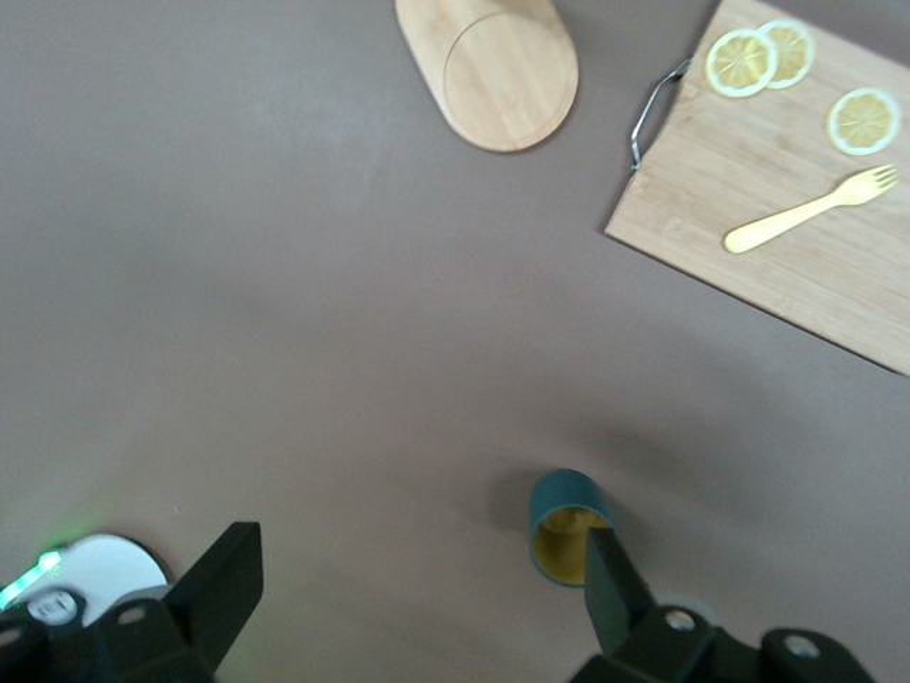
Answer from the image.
- Looking at this frame, how far are the fingertips from the cup?
- Approximately 390 millimetres.
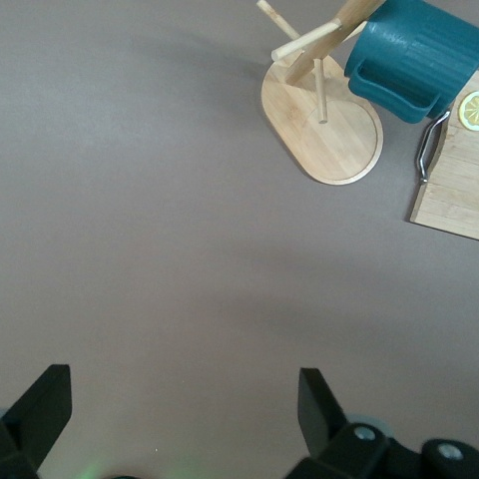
- Looking at this frame, how far are the fingertips from the cup?
- Approximately 329 millimetres.
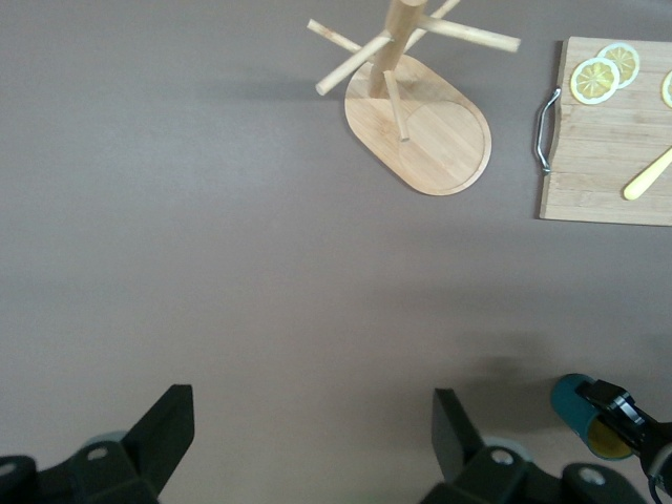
- Looking at this frame, how far are the fingertips from the thick post near (389,58)?
- Approximately 333 millimetres.
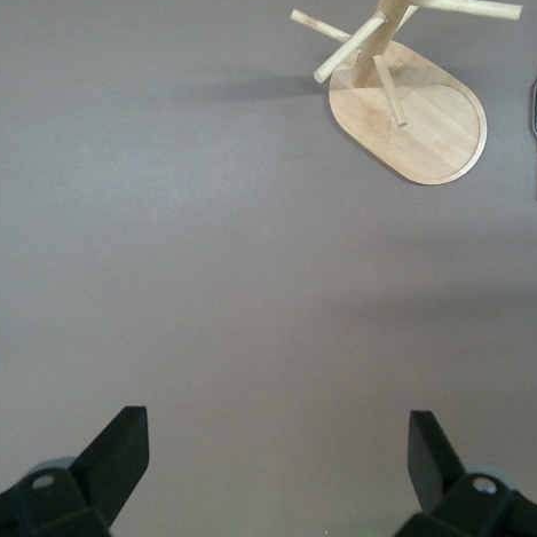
- Looking at this frame, how far are the fingertips from the wooden peg near (378,18)?
- Approximately 321 millimetres.
